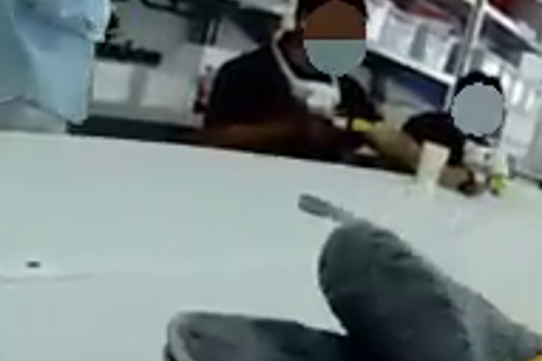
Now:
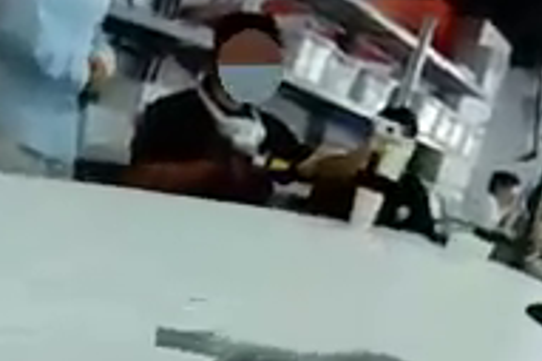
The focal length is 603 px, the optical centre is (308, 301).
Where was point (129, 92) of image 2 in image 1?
[189, 56]
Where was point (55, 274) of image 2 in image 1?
[134, 224]
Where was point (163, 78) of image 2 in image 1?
[223, 41]
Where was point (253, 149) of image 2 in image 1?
[330, 111]
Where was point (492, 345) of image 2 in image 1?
out of view
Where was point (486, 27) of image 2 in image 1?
out of view
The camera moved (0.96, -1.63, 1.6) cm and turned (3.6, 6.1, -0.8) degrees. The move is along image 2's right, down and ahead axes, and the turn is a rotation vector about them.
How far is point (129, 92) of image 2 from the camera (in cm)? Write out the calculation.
In image 1: (189, 56)
Lens distortion: too large to triangulate
Estimated depth ≈ 238.8 cm
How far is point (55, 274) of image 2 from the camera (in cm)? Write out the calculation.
In image 1: (134, 224)
Lens distortion: too large to triangulate
Estimated depth ≈ 52.1 cm
